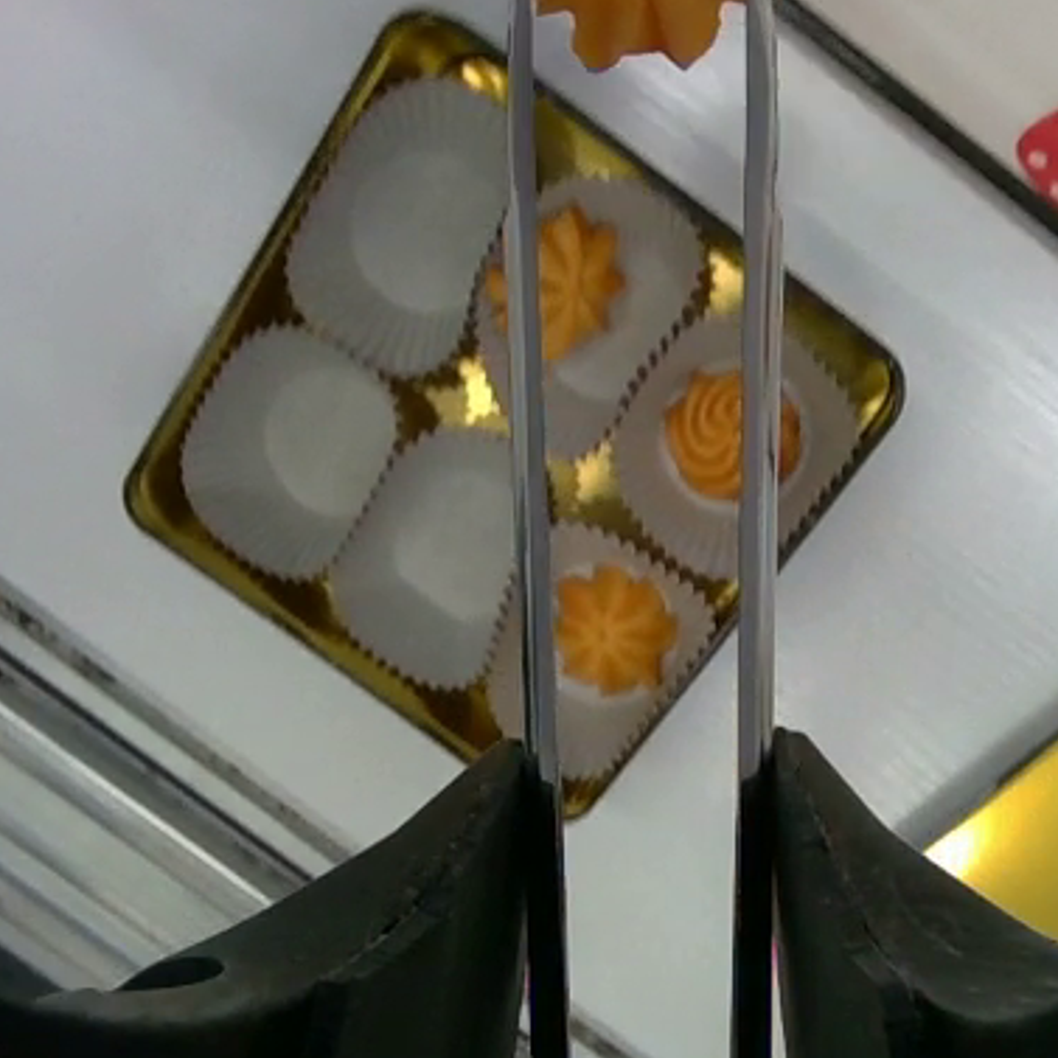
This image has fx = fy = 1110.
- How much is the width of the paper cup located at (290, 430)?
A) 5.7 cm
B) 3.1 cm
- A
- Give me the range from the camera to the paper cup located at (290, 430).
A) 35.1 cm
B) 23.8 cm
C) 51.8 cm
D) 76.4 cm
- A
